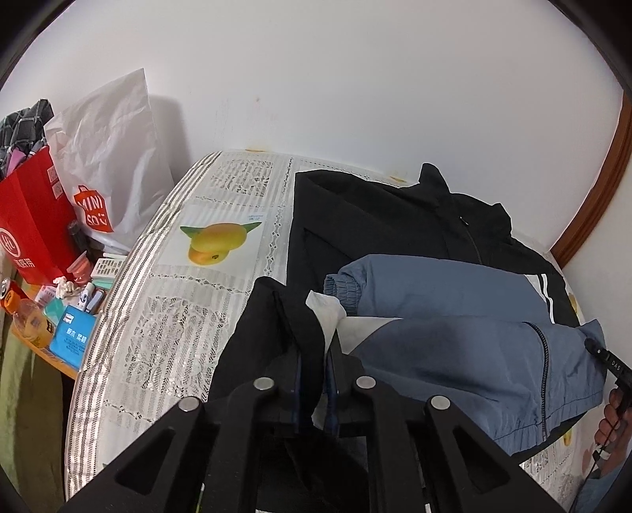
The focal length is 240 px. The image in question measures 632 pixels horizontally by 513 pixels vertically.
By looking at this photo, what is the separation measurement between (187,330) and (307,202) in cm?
16.8

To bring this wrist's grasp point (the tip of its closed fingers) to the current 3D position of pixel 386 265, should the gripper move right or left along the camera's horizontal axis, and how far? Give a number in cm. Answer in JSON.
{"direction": "right", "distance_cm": 6.4}

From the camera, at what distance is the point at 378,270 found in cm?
20.3

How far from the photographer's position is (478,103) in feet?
0.846

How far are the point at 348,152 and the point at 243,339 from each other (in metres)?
0.354

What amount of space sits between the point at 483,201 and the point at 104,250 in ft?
2.517

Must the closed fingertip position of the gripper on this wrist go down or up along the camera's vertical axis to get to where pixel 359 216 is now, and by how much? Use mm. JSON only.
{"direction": "up", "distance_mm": 93}

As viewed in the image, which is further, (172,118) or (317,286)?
(172,118)

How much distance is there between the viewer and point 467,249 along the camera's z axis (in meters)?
0.297

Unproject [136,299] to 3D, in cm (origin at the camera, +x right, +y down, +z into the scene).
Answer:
(-15.4, 2.3, 16.9)

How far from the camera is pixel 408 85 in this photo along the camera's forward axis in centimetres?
26.5

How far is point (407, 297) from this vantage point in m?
0.199

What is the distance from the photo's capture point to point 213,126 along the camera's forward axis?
0.328m

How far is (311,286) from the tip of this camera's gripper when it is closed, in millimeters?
75

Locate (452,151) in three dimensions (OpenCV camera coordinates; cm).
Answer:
(24.4, -21.2, 33.5)

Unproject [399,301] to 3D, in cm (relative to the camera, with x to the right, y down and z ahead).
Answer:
(7.3, 2.4, 19.7)

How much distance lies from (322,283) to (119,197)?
1.167ft

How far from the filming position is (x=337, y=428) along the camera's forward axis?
0.063 meters

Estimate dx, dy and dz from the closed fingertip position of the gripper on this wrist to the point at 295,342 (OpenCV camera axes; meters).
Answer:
(-0.007, -0.004, -0.028)

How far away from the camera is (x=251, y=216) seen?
0.254m

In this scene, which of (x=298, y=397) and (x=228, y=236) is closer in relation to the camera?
(x=298, y=397)

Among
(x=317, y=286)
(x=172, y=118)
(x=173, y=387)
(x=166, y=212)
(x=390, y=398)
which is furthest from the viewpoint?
(x=172, y=118)

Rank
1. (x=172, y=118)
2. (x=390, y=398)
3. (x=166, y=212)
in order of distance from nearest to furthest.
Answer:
(x=390, y=398) → (x=166, y=212) → (x=172, y=118)

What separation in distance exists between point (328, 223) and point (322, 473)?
0.207m

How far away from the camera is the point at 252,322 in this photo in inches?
4.54

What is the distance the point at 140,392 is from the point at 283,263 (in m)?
0.168

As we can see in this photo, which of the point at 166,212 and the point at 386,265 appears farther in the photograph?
the point at 166,212
